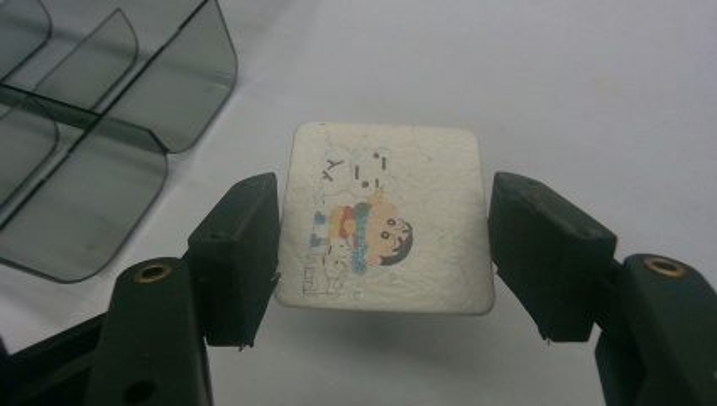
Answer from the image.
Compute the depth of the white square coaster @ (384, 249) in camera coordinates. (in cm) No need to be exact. around 9 cm
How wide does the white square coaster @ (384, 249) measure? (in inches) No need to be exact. around 2 in
